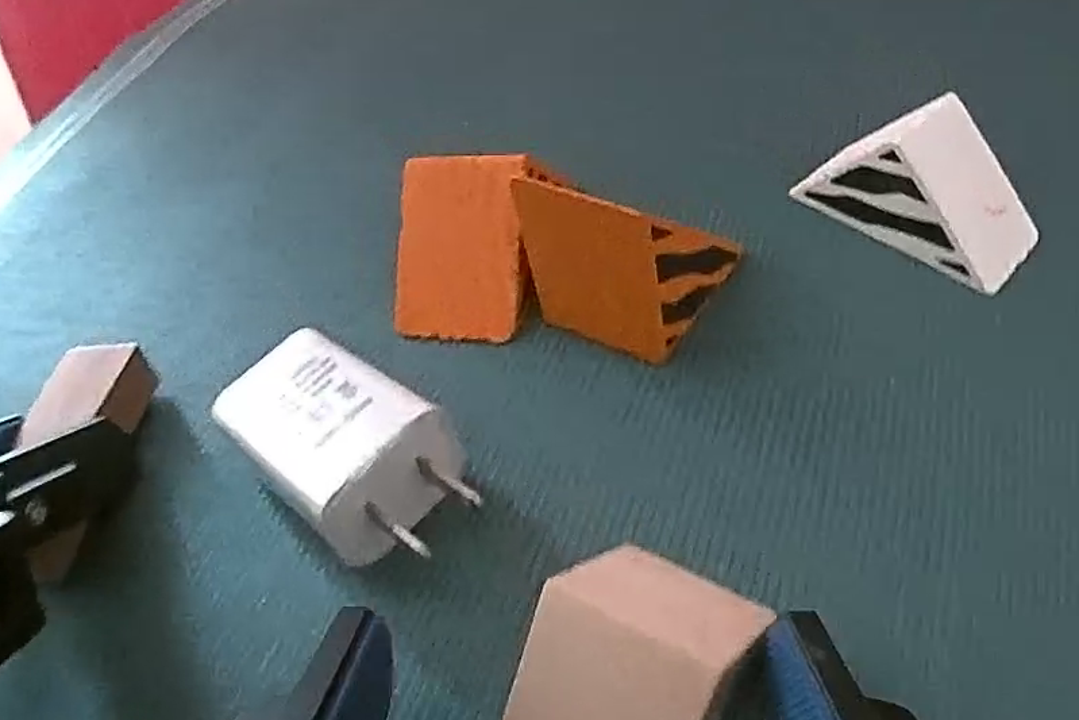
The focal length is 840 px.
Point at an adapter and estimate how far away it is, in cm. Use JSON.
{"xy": [350, 446], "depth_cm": 13.7}
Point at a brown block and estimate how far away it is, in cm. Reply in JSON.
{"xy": [635, 647], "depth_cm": 11.1}
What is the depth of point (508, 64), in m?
0.27
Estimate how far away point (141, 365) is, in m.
0.18
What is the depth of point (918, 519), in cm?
13.5
